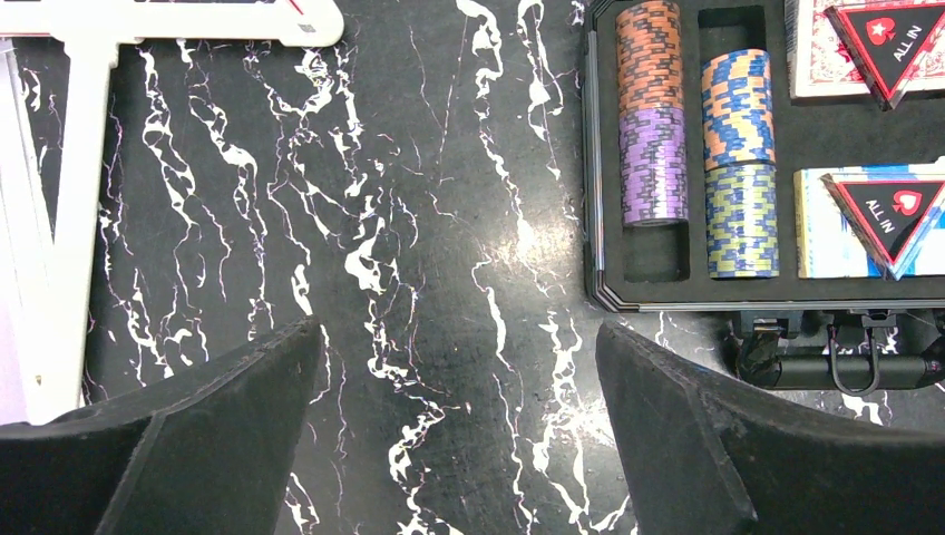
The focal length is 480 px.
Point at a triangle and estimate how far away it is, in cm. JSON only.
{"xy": [890, 208], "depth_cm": 27.2}
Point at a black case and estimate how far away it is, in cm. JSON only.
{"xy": [648, 262], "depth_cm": 32.0}
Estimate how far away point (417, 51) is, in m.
0.38
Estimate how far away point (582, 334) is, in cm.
35.4
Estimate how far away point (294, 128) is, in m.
0.39
